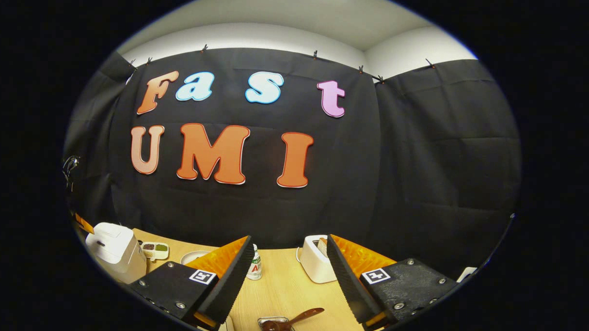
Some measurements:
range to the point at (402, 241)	58.2 centimeters
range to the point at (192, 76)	60.9 centimeters
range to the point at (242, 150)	70.9 centimeters
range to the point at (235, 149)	69.6 centimeters
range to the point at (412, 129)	64.7 centimeters
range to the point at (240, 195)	71.2 centimeters
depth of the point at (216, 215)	68.1 centimeters
